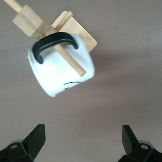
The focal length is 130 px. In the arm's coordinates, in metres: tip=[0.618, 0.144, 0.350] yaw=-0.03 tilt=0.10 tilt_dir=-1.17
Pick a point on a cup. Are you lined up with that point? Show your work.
Cup: at (59, 72)
Where the gripper would land: (85, 82)
Error right in the image ≈ -0.038 m
Error up in the image ≈ 0.070 m
Image right, in the arm's axes = (cos(yaw), sin(yaw)) = (cos(-0.03), sin(-0.03)) = (1.000, -0.030)
Image up, in the arm's axes = (-sin(yaw), cos(yaw)) = (0.030, 1.000)
Move = error right · image right + error up · image up = -0.038 · (1.000, -0.030) + 0.070 · (0.030, 1.000) = (-0.036, 0.071) m
New position = tip + move = (0.618, 0.144) + (-0.036, 0.071) = (0.582, 0.215) m
Distance to move = √((-0.036)² + 0.071²) = 0.080 m
Lined up (within 0.02 m)? 0.080 ≥ 0.02, so no
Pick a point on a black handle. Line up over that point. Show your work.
Black handle: at (52, 42)
Where the gripper would land: (85, 82)
Error right in the image ≈ -0.038 m
Error up in the image ≈ 0.113 m
Image right, in the arm's axes = (cos(yaw), sin(yaw)) = (cos(-0.03), sin(-0.03)) = (1.000, -0.030)
Image up, in the arm's axes = (-sin(yaw), cos(yaw)) = (0.030, 1.000)
Move = error right · image right + error up · image up = -0.038 · (1.000, -0.030) + 0.113 · (0.030, 1.000) = (-0.035, 0.114) m
New position = tip + move = (0.618, 0.144) + (-0.035, 0.114) = (0.583, 0.258) m
Distance to move = √((-0.035)² + 0.114²) = 0.119 m
Lined up to begin with (within 0.02 m)? 0.119 ≥ 0.02, so no
